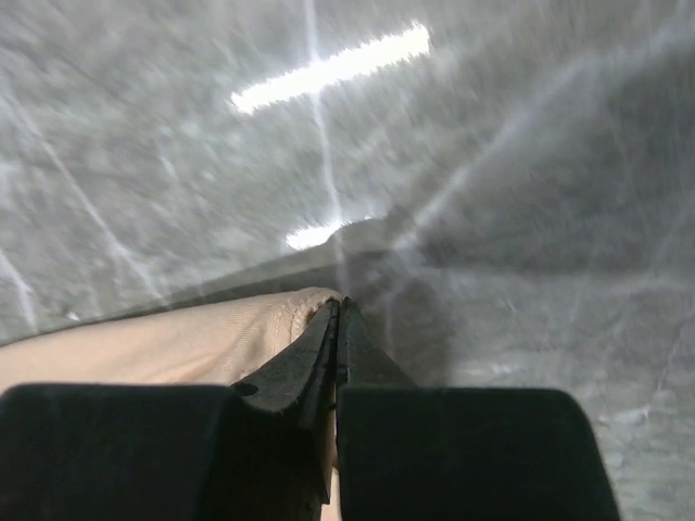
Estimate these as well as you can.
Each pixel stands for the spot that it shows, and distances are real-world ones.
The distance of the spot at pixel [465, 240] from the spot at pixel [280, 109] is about 3 inches.
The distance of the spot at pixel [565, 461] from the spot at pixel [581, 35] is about 5 inches.
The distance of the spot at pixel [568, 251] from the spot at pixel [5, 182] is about 11 inches.
